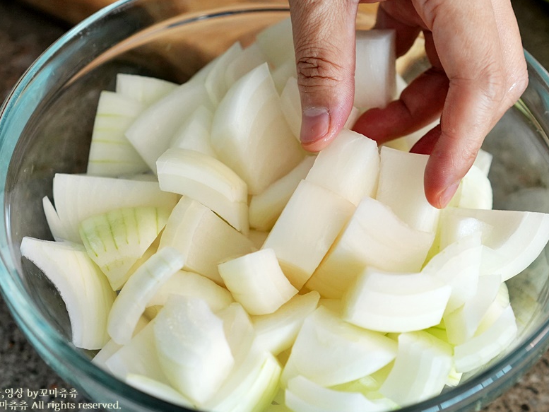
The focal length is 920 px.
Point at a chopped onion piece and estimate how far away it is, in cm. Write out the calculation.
Pixel: (336, 350)
Endpoints: (291, 352), (396, 349)
Size in pixels = √((396 - 291)² + (352 - 349)²) = 105 px
Real size ≈ 3.9 cm
Distance = focal length × real size / size in pixels = 920 × 3.9 / 105 = 34.2 cm
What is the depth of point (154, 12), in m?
0.45
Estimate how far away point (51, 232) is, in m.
0.40
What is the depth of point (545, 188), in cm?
41.6
